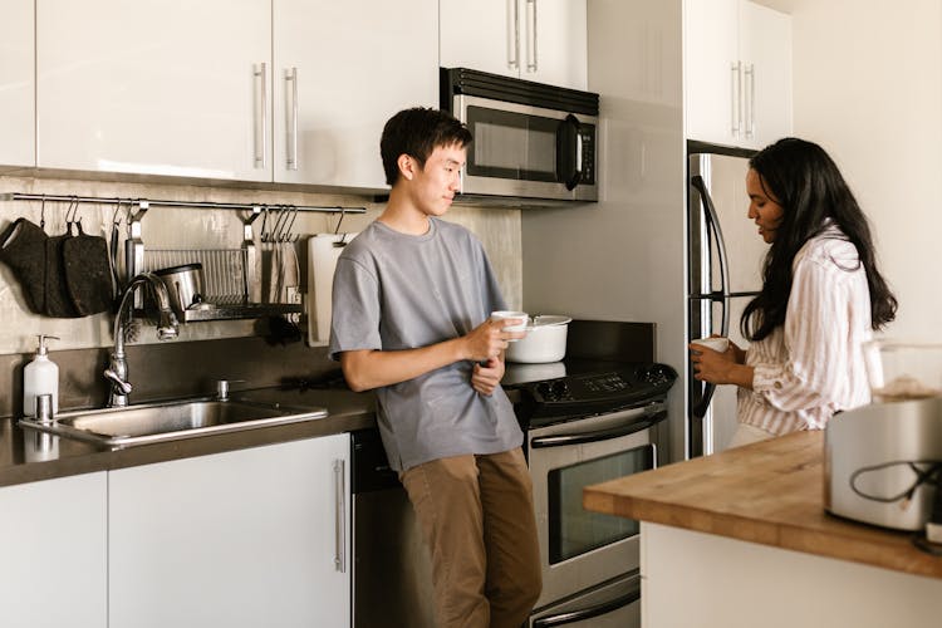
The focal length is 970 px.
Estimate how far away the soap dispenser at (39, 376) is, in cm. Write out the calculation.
Endpoints: (53, 336), (53, 416)
Actual size ≈ 19.2 cm
Apparent size = 416 - 336 = 80 px
Distance = focal length * actual size / apparent size = 970 * 19.2 / 80 = 232.8 cm
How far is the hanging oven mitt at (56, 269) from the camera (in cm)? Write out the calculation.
Endpoints: (56, 235), (61, 318)
Actual size ≈ 20.1 cm
Apparent size = sqrt((61 - 56)^2 + (318 - 235)^2) = 83 px
Distance = focal length * actual size / apparent size = 970 * 20.1 / 83 = 234.9 cm
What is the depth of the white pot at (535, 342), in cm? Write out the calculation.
Endpoints: (509, 343), (567, 343)
Actual size ≈ 19.5 cm
Apparent size = 567 - 509 = 58 px
Distance = focal length * actual size / apparent size = 970 * 19.5 / 58 = 326.1 cm
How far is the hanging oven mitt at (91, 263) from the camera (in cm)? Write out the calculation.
Endpoints: (78, 221), (95, 315)
Actual size ≈ 23.5 cm
Apparent size = sqrt((95 - 78)^2 + (315 - 221)^2) = 96 px
Distance = focal length * actual size / apparent size = 970 * 23.5 / 96 = 237.4 cm
